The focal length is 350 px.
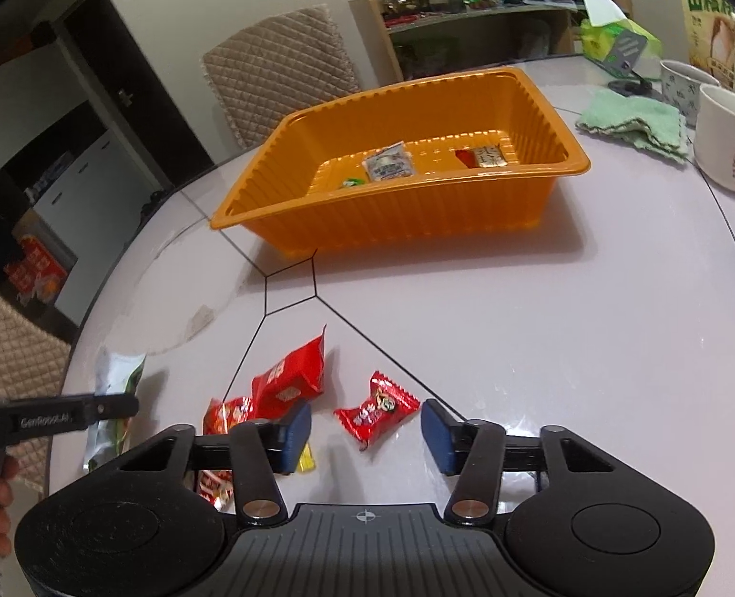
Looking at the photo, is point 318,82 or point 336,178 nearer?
point 336,178

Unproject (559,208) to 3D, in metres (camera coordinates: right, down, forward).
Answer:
(0.153, -0.074, 0.249)

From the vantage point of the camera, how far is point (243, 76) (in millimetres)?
919

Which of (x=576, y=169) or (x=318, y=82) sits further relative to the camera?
(x=318, y=82)

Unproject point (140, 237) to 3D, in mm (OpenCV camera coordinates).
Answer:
(-382, -110, 507)

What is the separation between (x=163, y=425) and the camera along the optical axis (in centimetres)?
24.3

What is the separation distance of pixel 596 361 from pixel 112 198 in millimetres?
2980

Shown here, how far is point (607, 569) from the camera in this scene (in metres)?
0.033

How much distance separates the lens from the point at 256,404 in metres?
0.196

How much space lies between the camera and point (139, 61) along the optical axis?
6.414 ft

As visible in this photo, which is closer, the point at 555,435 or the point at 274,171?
the point at 555,435

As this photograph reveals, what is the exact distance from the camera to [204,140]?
125.6cm

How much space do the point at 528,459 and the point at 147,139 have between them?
11.276 ft

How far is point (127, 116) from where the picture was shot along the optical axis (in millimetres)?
2275

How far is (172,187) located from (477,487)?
345.4 centimetres

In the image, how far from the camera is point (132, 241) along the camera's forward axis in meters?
0.513

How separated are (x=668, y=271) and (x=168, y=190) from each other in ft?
11.134

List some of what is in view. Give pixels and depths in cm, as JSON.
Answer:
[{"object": "small red candy", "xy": [376, 411], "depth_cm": 18.0}, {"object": "orange basket", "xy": [390, 215], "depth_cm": 24.8}, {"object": "red-gold packet", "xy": [485, 157], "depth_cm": 25.8}, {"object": "white sachet", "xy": [389, 165], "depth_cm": 30.8}, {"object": "larger red pack", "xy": [290, 378], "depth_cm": 19.1}, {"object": "green cloth", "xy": [638, 122], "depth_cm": 24.4}]
